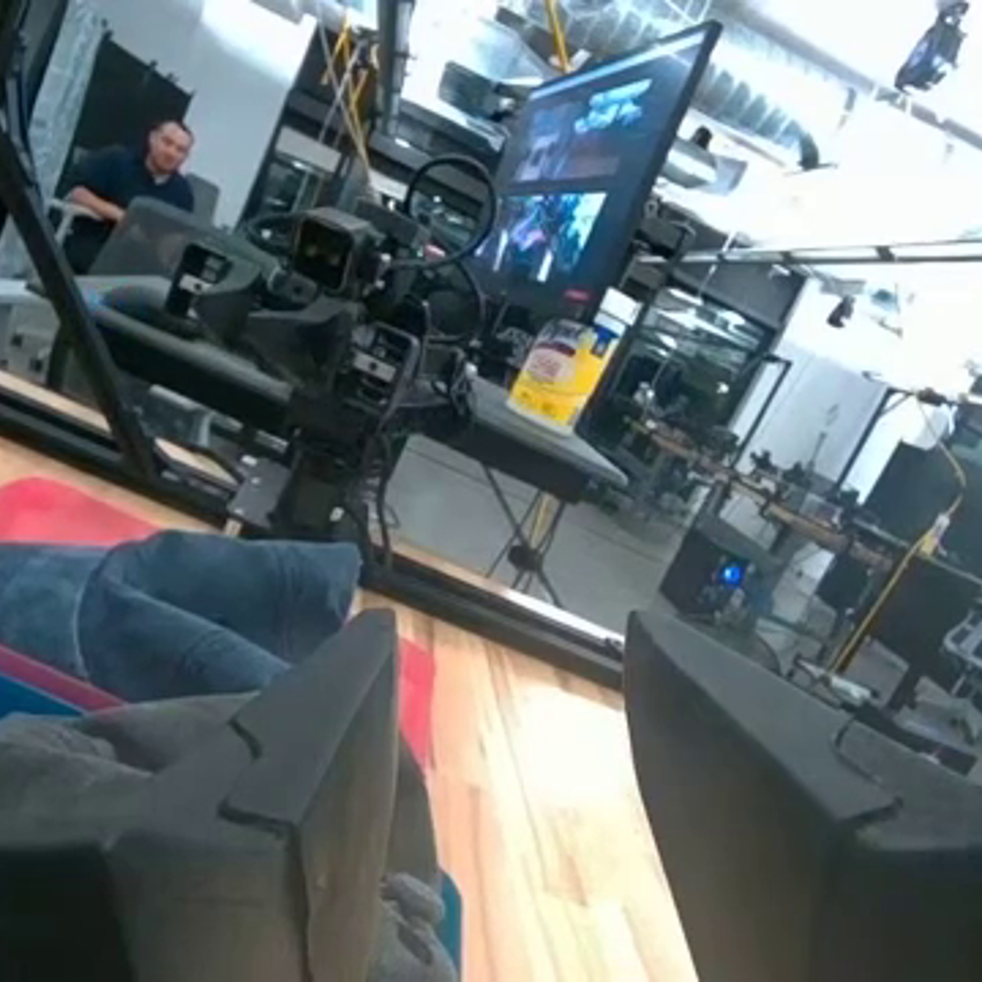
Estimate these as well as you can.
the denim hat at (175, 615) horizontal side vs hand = left
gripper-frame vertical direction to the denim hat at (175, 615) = down
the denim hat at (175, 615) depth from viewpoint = 38.8 centimeters
